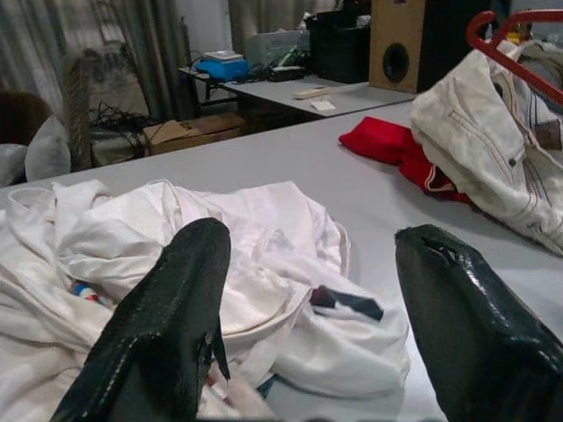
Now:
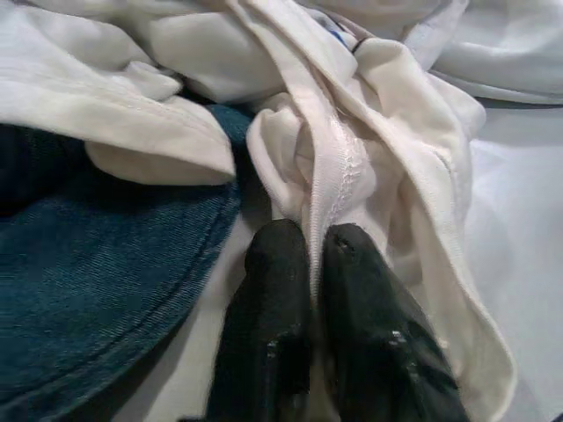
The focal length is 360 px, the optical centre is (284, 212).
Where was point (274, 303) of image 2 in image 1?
on the gripper
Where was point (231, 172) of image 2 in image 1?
out of view
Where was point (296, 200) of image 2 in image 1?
out of view
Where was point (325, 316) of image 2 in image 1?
on the gripper
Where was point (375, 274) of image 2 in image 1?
on the gripper
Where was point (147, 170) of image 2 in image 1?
out of view
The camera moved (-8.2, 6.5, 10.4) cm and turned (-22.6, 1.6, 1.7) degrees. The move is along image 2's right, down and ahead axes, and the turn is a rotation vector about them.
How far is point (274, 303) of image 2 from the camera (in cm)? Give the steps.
Same point in image 1: it moves with the camera, so can't triangulate
Depth by eye ≈ 6.2 cm
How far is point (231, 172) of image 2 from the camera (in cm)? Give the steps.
Same point in image 1: out of view, so can't triangulate
Depth by eye ≈ 10.4 cm
